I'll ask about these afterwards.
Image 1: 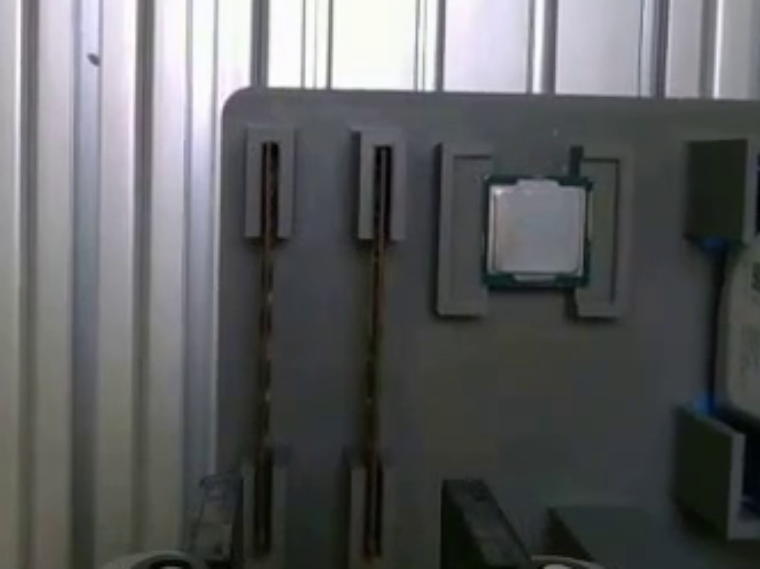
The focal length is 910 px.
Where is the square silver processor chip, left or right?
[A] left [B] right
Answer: B
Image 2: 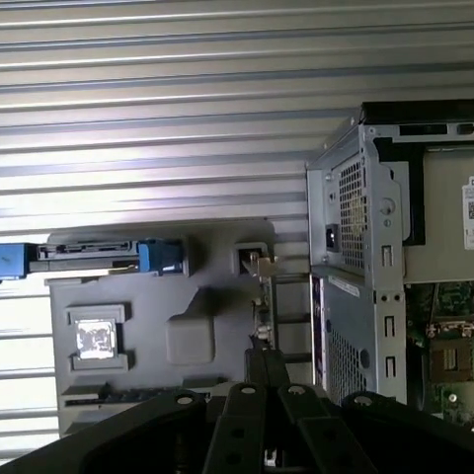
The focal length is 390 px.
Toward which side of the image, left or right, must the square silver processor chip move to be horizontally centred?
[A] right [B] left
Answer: A
